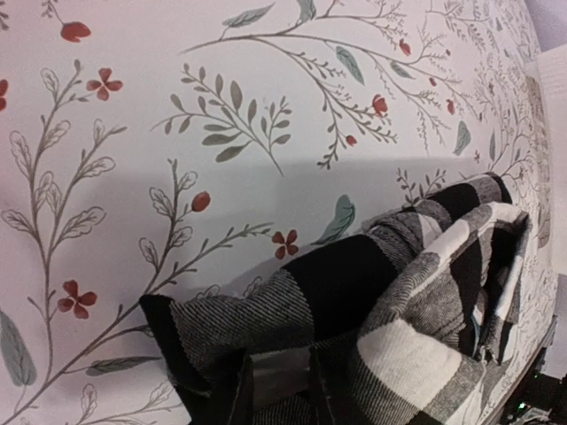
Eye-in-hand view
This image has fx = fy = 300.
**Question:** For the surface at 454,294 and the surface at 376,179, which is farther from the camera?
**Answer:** The surface at 376,179.

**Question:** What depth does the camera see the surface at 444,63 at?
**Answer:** 18.0 centimeters.

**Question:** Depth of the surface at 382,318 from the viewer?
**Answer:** 7.9 centimeters.

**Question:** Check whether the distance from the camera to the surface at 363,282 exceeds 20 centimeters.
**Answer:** No.

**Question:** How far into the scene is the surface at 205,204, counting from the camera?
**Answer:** 10.6 centimeters.

